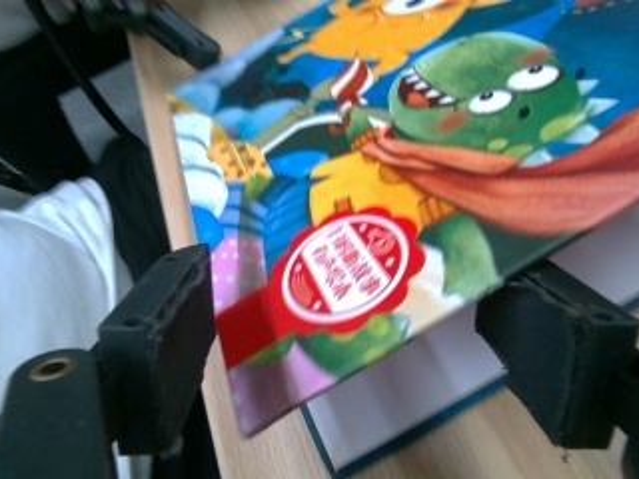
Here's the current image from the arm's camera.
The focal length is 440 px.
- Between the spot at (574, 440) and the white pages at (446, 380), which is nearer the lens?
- the spot at (574, 440)
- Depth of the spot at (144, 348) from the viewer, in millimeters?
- 65 millimeters
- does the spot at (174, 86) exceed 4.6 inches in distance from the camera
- yes
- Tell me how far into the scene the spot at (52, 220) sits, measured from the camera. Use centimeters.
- 32.7 centimeters
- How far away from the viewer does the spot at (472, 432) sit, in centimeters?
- 12.4 centimeters
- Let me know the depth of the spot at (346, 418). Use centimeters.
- 13.5 centimeters
